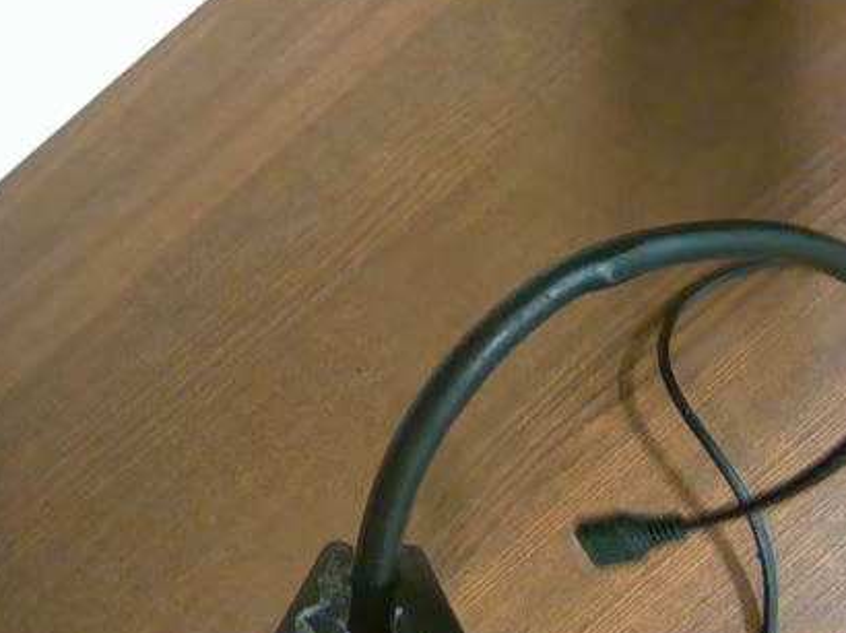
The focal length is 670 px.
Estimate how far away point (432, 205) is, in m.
0.42
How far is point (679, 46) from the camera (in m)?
0.41
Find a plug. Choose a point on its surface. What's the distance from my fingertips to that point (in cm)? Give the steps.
Where the fingertips would meet: pixel (378, 581), depth ≈ 9.5 cm
Plug: pixel (620, 537), depth ≈ 34.2 cm
Ahead = object depth − fingertip depth = 34.2 − 9.5 = 24.7 cm
Right of the fingertips ≈ 12.1 cm
Down from the fingertips ≈ 6.5 cm
Straight-line distance = √(ahead² + right² + down²) = √(24.7² + 12.1² + 6.5²) = 28.3 cm
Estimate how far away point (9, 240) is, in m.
0.48
